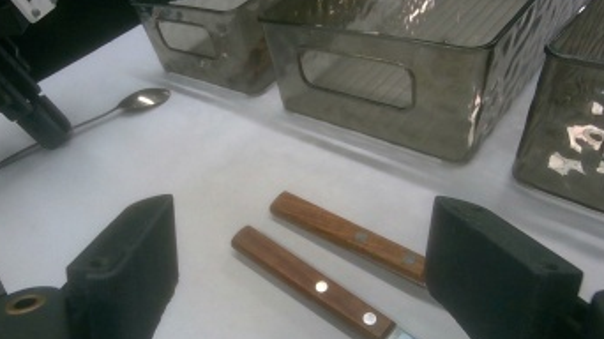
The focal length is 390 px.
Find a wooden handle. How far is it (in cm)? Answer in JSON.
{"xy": [262, 249], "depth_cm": 21.1}
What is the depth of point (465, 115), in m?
0.206
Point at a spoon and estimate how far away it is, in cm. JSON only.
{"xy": [151, 97], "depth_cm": 37.9}
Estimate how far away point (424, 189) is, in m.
0.225
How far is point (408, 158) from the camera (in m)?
0.245
